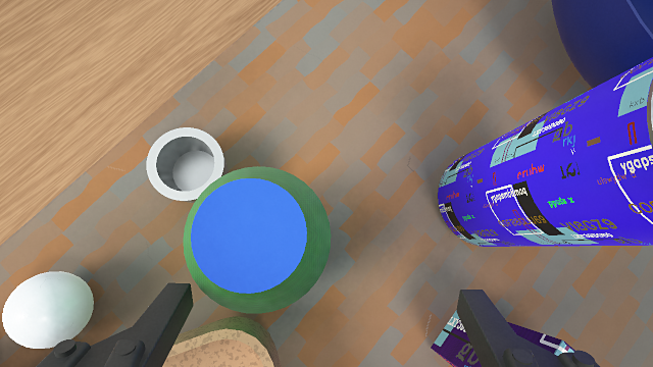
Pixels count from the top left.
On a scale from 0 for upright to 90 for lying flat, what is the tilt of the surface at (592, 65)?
22°
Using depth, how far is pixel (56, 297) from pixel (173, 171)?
7.5 cm
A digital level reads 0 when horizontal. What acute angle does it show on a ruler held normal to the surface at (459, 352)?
0°
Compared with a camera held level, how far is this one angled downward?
79°
